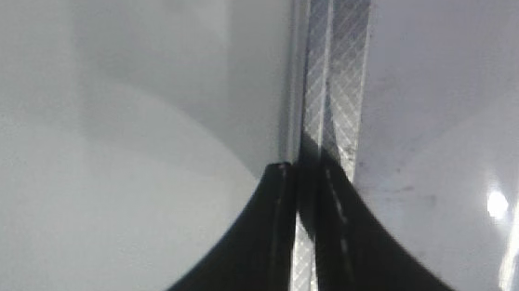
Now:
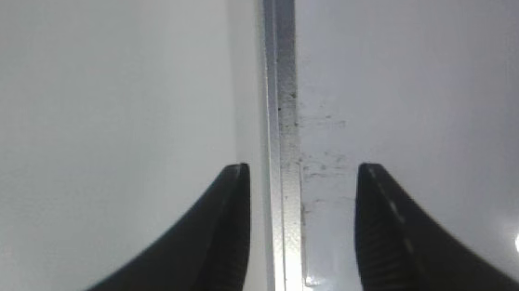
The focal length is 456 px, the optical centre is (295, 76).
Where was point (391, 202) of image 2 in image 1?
on the gripper
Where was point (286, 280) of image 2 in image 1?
out of view
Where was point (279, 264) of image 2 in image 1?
out of view
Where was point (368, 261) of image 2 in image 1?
on the gripper
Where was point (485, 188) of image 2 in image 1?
out of view
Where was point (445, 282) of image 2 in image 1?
on the gripper
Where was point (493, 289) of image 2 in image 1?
on the gripper
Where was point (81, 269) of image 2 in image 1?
out of view
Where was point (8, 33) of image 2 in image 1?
out of view
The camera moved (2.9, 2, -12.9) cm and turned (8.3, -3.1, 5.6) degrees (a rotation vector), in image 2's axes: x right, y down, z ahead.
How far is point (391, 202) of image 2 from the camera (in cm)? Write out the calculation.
Match in image 1: it moves with the camera, so can't triangulate
Depth ~ 9.5 cm
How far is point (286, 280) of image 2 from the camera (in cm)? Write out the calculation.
Match in image 1: out of view, so can't triangulate
Depth ~ 27.2 cm
